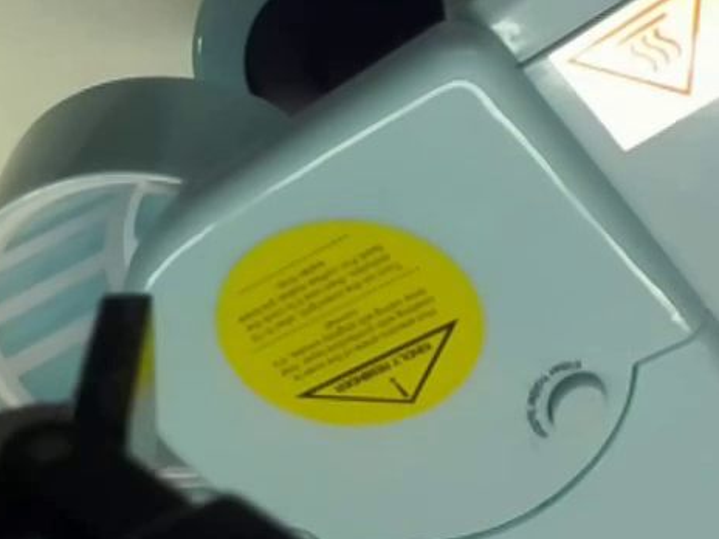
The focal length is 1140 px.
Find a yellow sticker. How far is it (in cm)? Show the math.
Location: (349, 313)
Opposite edges: (217, 323), (482, 323)
Size in pixels = 482 - 217 = 265 px
Physical size: about 6.6 cm
Distance from the camera = focal length * physical size / size in pixels = 1140 * 6.6 / 265 = 28.4 cm
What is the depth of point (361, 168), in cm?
25.7
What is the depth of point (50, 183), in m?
0.291
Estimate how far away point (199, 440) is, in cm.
31.1
